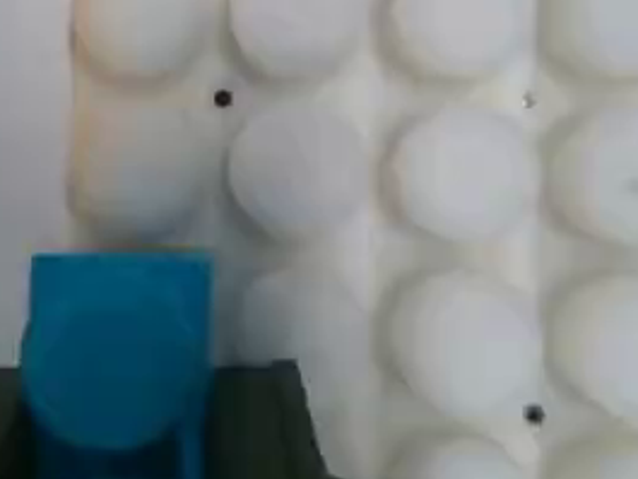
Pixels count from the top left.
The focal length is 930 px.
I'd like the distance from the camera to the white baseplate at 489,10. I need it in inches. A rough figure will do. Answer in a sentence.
The white baseplate at 489,10 lies at roughly 7 inches from the camera.
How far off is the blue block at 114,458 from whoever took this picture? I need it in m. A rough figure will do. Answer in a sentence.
The camera is separated from the blue block at 114,458 by 0.14 meters.
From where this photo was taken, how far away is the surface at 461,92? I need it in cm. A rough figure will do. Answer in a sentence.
Along the camera's viewing axis, the surface at 461,92 is 19 centimeters out.
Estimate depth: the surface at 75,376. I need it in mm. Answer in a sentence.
From where the picture was taken, the surface at 75,376 is about 131 millimeters away.
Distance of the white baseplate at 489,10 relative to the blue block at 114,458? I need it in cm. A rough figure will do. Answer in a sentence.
The estimated distance from the white baseplate at 489,10 to the blue block at 114,458 is 11 centimeters.
